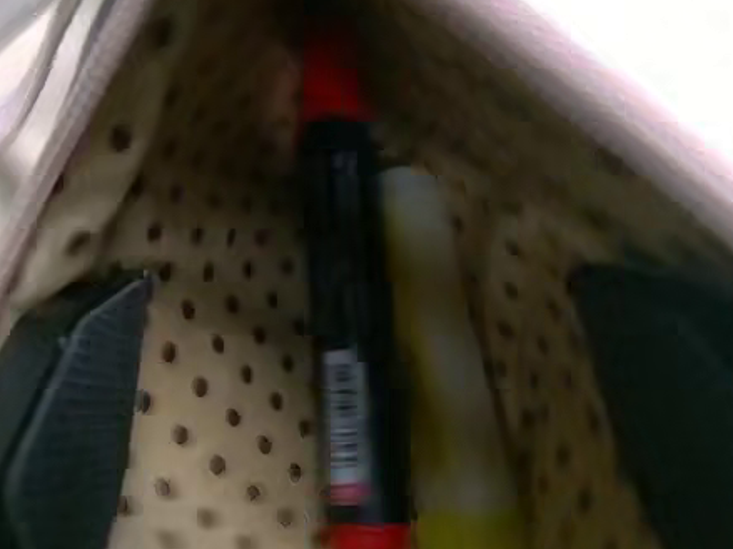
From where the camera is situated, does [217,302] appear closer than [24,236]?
No

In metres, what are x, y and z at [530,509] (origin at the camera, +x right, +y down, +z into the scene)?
(0.030, 0.044, 0.128)

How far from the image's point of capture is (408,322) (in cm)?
14.1

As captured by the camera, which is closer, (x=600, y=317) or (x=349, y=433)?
(x=600, y=317)

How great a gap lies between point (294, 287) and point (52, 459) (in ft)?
0.25

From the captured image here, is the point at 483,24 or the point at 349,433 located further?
the point at 349,433

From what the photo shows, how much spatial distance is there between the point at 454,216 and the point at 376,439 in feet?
0.15

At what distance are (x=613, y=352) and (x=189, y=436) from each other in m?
0.07

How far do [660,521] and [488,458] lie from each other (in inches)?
2.18

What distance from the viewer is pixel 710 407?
0.07 metres

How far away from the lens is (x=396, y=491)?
12.8cm

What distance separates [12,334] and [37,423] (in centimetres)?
1.5

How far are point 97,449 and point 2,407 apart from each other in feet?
0.05

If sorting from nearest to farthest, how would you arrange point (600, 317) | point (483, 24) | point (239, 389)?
1. point (483, 24)
2. point (600, 317)
3. point (239, 389)

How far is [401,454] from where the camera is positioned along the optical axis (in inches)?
5.14

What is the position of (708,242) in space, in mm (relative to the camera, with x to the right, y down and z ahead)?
(37, -4, 76)

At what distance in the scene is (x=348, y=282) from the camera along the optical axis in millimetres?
136

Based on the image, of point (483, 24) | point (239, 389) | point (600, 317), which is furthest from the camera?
point (239, 389)

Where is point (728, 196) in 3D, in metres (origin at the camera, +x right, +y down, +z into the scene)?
(0.034, -0.007, 0.065)

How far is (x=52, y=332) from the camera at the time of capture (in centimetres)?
6.9

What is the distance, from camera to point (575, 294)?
99 mm

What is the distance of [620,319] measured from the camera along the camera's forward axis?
0.09 metres

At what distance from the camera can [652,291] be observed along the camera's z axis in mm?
82
